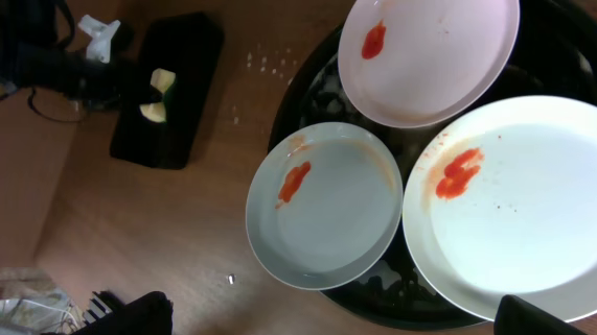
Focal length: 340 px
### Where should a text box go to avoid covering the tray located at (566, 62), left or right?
left

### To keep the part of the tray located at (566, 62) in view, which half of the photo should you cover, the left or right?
left

